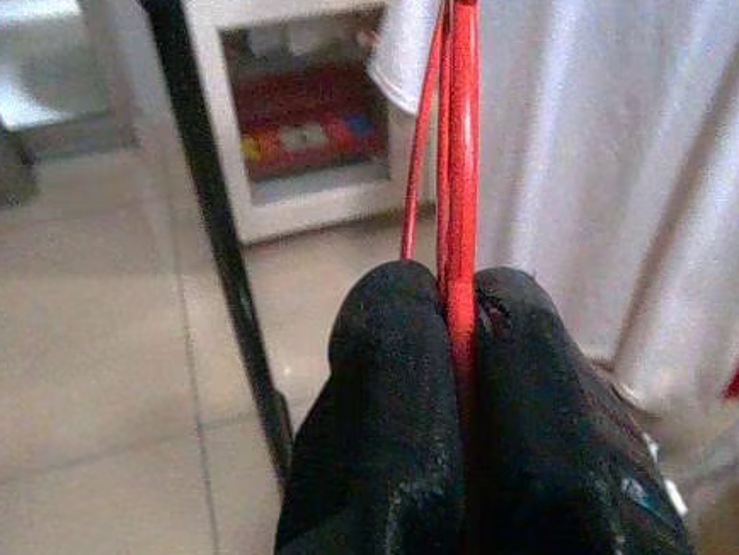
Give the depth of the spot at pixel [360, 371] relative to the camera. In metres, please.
about 0.072 metres
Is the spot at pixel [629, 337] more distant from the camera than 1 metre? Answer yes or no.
no
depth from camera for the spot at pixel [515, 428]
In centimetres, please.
about 6.4 centimetres
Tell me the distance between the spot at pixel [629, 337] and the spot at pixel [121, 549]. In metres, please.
about 0.638 metres
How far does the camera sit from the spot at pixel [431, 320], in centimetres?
about 7.6 centimetres
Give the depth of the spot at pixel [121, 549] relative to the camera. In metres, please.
about 0.854 metres
